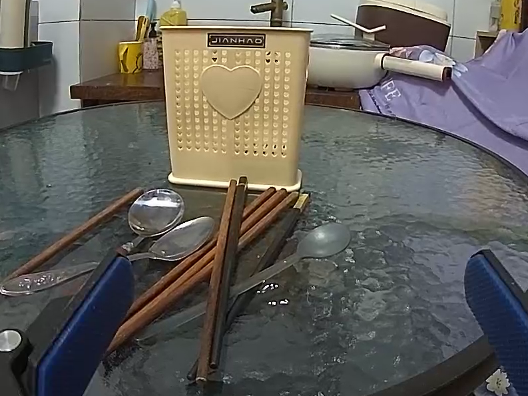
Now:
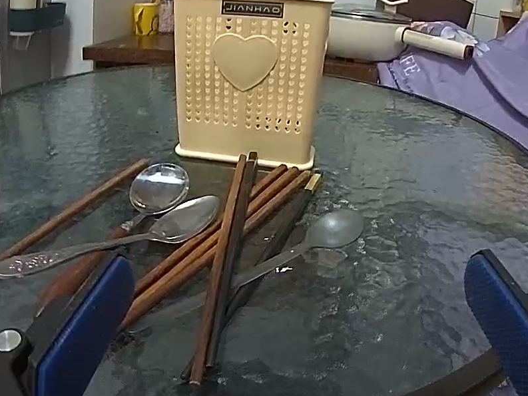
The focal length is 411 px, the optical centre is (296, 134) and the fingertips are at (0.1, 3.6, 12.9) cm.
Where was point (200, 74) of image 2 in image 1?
[189, 105]
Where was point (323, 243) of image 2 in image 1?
[313, 253]
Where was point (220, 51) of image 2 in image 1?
[208, 82]
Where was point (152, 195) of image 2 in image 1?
[149, 218]
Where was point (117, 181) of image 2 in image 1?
[115, 208]
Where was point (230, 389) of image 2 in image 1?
[234, 386]
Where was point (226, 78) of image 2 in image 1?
[214, 107]
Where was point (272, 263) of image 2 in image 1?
[267, 273]
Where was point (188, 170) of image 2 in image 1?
[182, 195]
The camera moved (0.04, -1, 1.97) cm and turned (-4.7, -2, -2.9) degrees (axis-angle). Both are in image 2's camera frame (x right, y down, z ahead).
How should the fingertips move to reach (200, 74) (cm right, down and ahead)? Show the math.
Same point in image 1: (189, 105)
Lens distortion: small
Corrected for the turn = (189, 105) rotated by (4.7, 2, 2.9) degrees = (206, 66)
Parallax in y = 66 - 74 = -8 px, too small to triangulate
Depth by eye ≈ 36.1 cm
Right of the camera ≈ -8.7 cm
Down from the camera ≈ -5.4 cm
Offset = (right, down, depth) - fingertips = (-8.7, -5.4, 36.1) - (0.1, 3.6, 12.9) = (-8.8, -9.0, 23.2) cm
Between the fingers? no
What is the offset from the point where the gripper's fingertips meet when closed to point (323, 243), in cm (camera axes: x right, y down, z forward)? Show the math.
Same point in image 1: (313, 253)
Lens distortion: too large to triangulate
Depth by eye ≈ 25.4 cm
Right of the camera ≈ 1.7 cm
Down from the camera ≈ 6.9 cm
Offset = (right, down, depth) - fingertips = (1.7, 6.9, 25.4) - (0.1, 3.6, 12.9) = (1.6, 3.3, 12.5) cm
Between the fingers? no
